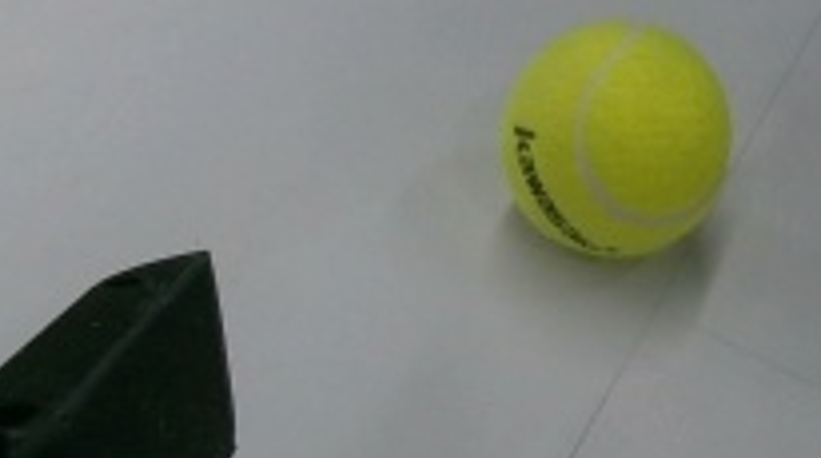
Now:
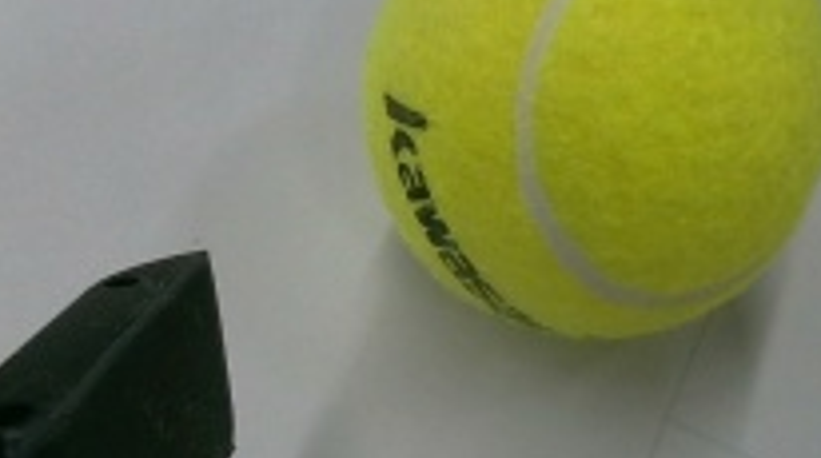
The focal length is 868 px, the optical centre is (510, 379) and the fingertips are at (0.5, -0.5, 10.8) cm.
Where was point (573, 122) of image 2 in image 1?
[600, 129]
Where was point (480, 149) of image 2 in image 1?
[559, 144]
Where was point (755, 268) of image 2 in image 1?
[696, 210]
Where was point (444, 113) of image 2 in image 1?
[542, 130]
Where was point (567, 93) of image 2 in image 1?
[598, 117]
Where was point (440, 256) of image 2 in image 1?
[537, 202]
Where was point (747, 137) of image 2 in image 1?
[678, 138]
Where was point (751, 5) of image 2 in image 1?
[680, 83]
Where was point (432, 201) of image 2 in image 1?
[535, 171]
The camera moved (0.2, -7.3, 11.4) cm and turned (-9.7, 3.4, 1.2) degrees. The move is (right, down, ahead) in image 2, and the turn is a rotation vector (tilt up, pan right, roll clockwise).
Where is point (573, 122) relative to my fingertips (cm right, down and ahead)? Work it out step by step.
Same point in image 1: (600, 129)
Lens distortion: small
Without the rotation = (600, 129) rotated by (9.7, -3.4, -1.2) degrees = (545, -40)
Shift in y = -40 - 122 = -162 px
Pixels from centre = -40 - 379 = -419 px
Depth = (focal length * move down - pixels from centre * move ahead) / shift = (868 * (-7.3) - (-419) * 11.4) / (-162) = (-6336.4 - (-4776.6)) / (-162) = -1559.8 / (-162) = 9.6 cm
Right of the camera = (x - centre x) * depth / focal length = (573 - 510) * 9.6 / 868 = 0.7 cm
Down from the camera = (y - centre y) * depth / focal length = (122 - 379) * 9.6 / 868 = -2.8 cm
Offset = (right, down, depth) - fingertips = (0.7, -2.8, 9.6) - (0.5, -0.5, 10.8) = (0.2, -2.3, -1.2) cm
Between the fingers? no
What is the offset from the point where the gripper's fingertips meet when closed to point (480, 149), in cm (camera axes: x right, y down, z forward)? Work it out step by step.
Same point in image 1: (559, 144)
Lens distortion: small
Without the rotation = (559, 144) rotated by (9.7, -3.4, -1.2) degrees = (502, -23)
Shift in y = -23 - 149 = -172 px
Pixels from centre = -23 - 379 = -402 px
Depth = (focal length * move down - pixels from centre * move ahead) / shift = (868 * (-7.3) - (-402) * 11.4) / (-172) = (-6336.4 - (-4582.8)) / (-172) = -1753.6 / (-172) = 10.2 cm
Right of the camera = (x - centre x) * depth / focal length = (480 - 510) * 10.2 / 868 = -0.4 cm
Down from the camera = (y - centre y) * depth / focal length = (149 - 379) * 10.2 / 868 = -2.7 cm
Offset = (right, down, depth) - fingertips = (-0.4, -2.7, 10.2) - (0.5, -0.5, 10.8) = (-0.9, -2.2, -0.6) cm
Between the fingers? no
